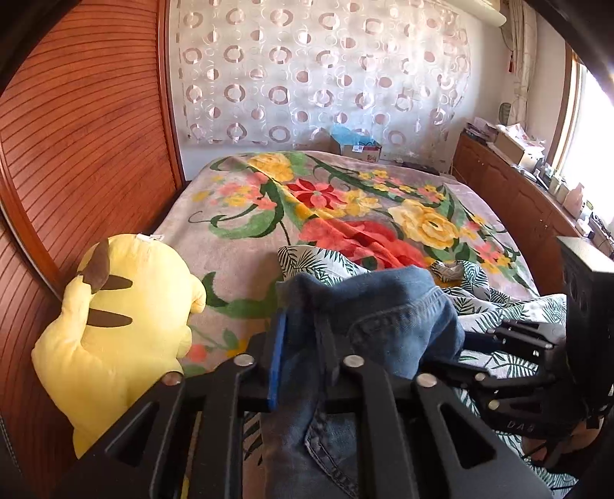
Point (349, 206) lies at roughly 0.834 m from the camera.
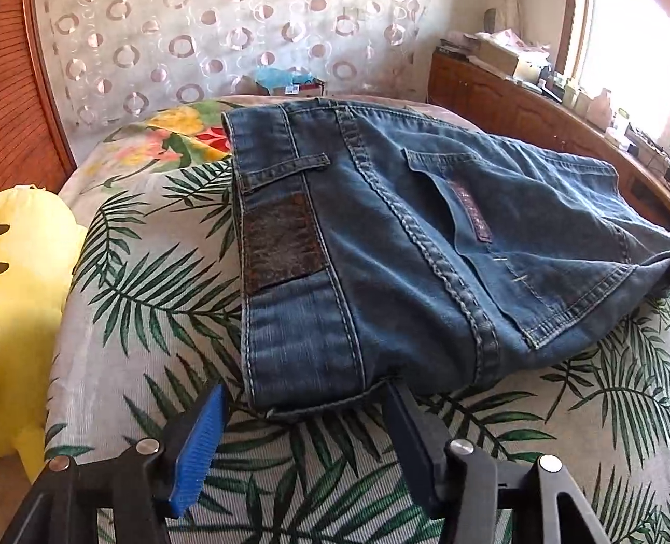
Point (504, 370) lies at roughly 0.110 m from the camera.
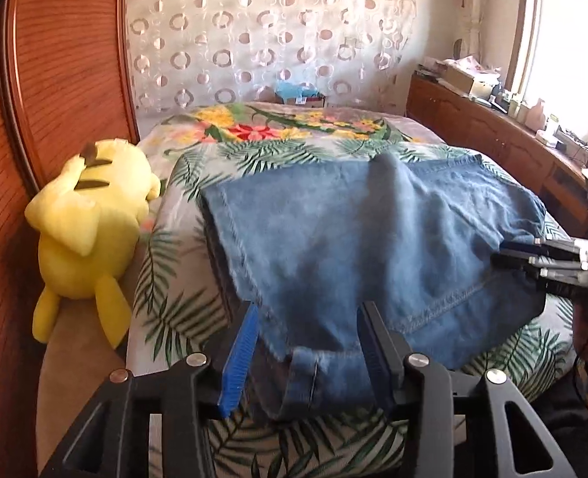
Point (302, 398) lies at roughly 0.128 m from the camera.
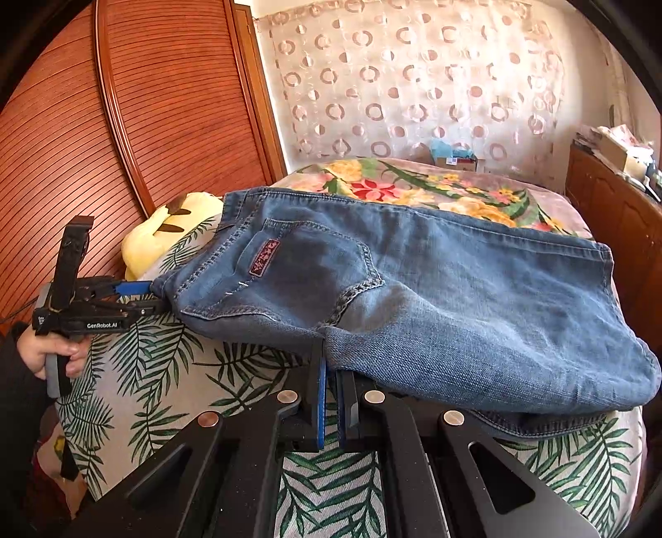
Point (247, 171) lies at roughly 1.202 m from the camera.
